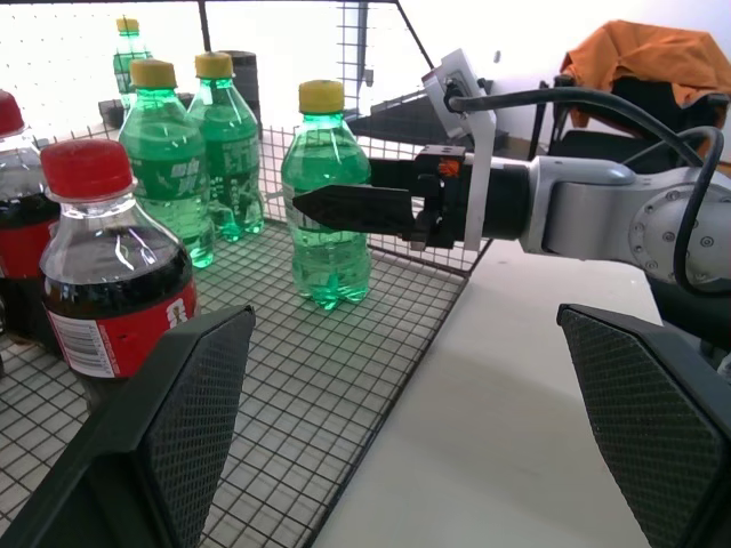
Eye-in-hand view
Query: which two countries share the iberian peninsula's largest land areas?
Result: spain and portugal take up most of the iberian peninsula.
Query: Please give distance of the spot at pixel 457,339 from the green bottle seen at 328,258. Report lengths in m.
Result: roughly 0.109 meters
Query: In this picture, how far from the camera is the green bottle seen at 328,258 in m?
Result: roughly 0.322 meters
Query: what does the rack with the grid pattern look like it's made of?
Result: it looks like it's made of thin metal wire.
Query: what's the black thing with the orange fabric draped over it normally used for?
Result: sitting on
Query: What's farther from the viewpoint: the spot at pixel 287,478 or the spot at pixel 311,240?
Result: the spot at pixel 311,240
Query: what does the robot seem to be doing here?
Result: sorting or moving drinks
